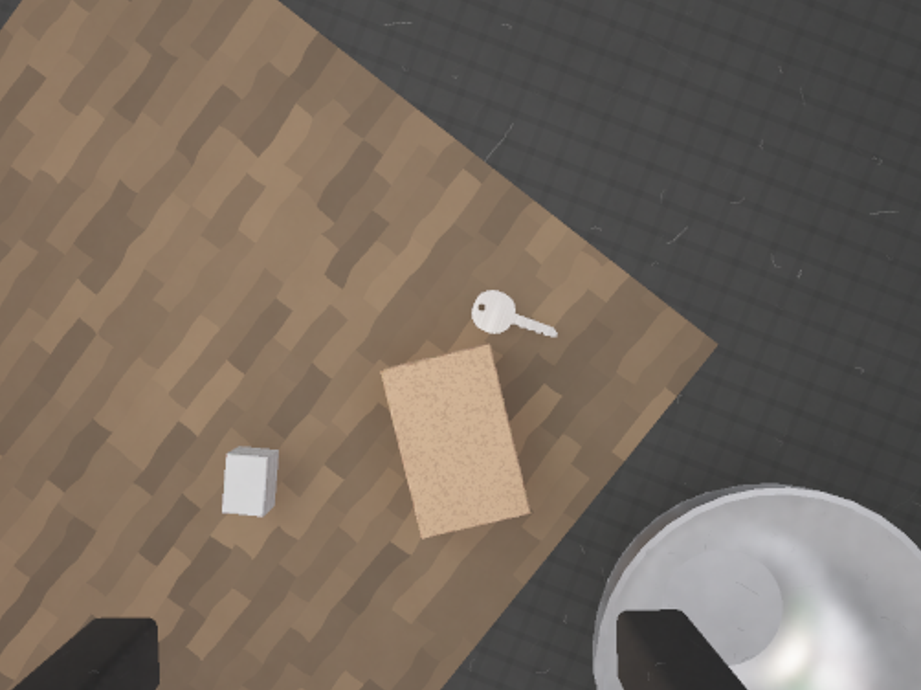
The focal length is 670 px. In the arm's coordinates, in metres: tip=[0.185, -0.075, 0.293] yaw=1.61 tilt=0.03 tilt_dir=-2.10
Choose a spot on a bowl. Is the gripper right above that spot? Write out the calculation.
Bowl: pixel (791, 612)
Spot straight below the gripper: (433, 437)
Error right in the picture: about 0.185 m
Error up in the picture: about -0.097 m
Picture right, in the arm's axes = (cos(yaw), sin(yaw)) = (cos(1.61), sin(1.61)) = (-0.039, 0.999)
Picture up, in the arm's axes = (-sin(yaw), cos(yaw)) = (-0.999, -0.039)
Move = error right * picture right + error up * picture up = 0.185 * (-0.039, 0.999) + (-0.097) * (-0.999, -0.039) = (0.090, 0.189) m
Goal = tip + move = (0.185, -0.075) + (0.090, 0.189) = (0.275, 0.114) m
Distance to move = sqrt(0.090^2 + 0.189^2) = 0.209 m
Lined up (within 0.02 m)? 0.209 >= 0.02, so no
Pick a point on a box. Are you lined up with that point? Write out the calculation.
Box: pixel (455, 441)
Spot straight below the gripper: (433, 437)
Error right in the picture: about 0.011 m
Error up in the picture: about -0.001 m
Picture right, in the arm's axes = (cos(yaw), sin(yaw)) = (cos(1.61), sin(1.61)) = (-0.039, 0.999)
Picture up, in the arm's axes = (-sin(yaw), cos(yaw)) = (-0.999, -0.039)
Move = error right * picture right + error up * picture up = 0.011 * (-0.039, 0.999) + (-0.001) * (-0.999, -0.039) = (0.001, 0.011) m
Goal = tip + move = (0.185, -0.075) + (0.001, 0.011) = (0.186, -0.064) m
Distance to move = sqrt(0.001^2 + 0.011^2) = 0.011 m
Lined up (within 0.02 m)? 0.011 < 0.02, so yes
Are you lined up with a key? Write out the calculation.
Key: pixel (503, 314)
Spot straight below the gripper: (433, 437)
Error right in the picture: about 0.037 m
Error up in the picture: about 0.061 m
Picture right, in the arm's axes = (cos(yaw), sin(yaw)) = (cos(1.61), sin(1.61)) = (-0.039, 0.999)
Picture up, in the arm's axes = (-sin(yaw), cos(yaw)) = (-0.999, -0.039)
Move = error right * picture right + error up * picture up = 0.037 * (-0.039, 0.999) + 0.061 * (-0.999, -0.039) = (-0.062, 0.035) m
Goal = tip + move = (0.185, -0.075) + (-0.062, 0.035) = (0.123, -0.040) m
Distance to move = sqrt((-0.062)^2 + 0.035^2) = 0.071 m
Lined up (within 0.02 m)? 0.071 >= 0.02, so no
